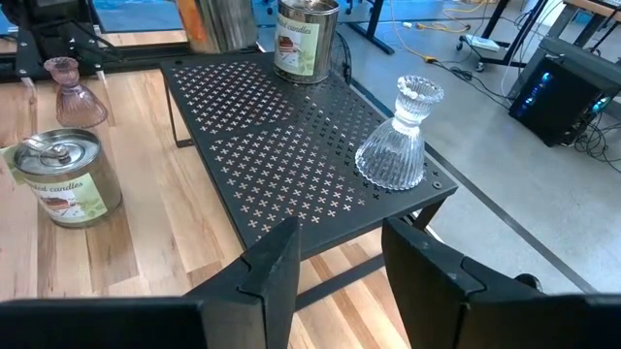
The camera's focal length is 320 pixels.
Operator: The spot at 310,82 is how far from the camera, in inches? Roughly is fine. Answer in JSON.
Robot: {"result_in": 16}
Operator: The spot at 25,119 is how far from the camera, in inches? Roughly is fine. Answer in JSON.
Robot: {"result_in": 18}
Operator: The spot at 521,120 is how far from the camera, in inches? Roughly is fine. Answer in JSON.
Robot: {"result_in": 96}
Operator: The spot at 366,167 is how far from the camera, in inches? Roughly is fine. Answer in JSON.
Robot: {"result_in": 12}
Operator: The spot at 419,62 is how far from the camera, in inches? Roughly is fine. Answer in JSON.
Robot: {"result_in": 117}
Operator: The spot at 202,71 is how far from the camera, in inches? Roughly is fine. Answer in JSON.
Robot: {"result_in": 15}
